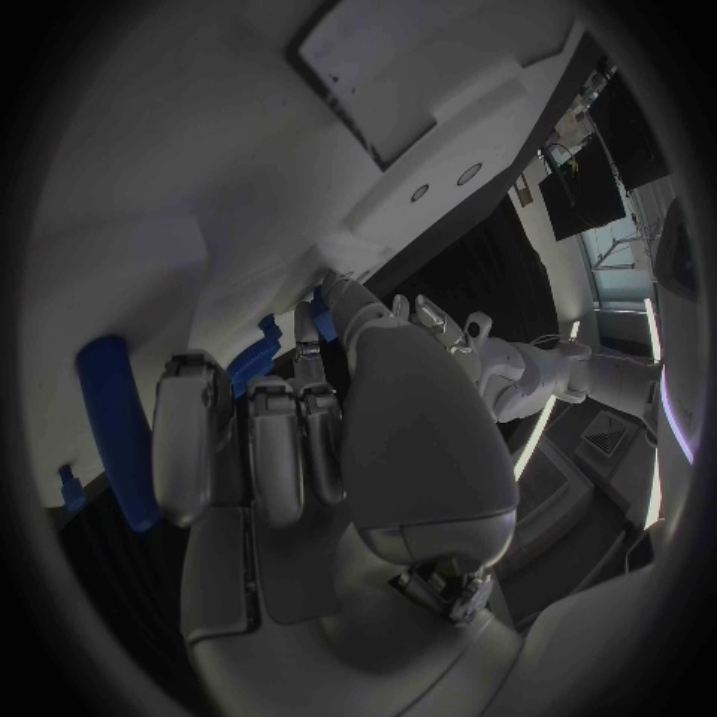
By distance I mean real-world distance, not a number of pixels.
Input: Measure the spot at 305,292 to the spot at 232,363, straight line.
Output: ~10 cm
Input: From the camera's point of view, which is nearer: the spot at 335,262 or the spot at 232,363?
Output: the spot at 335,262
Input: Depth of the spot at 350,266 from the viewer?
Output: ~18 cm
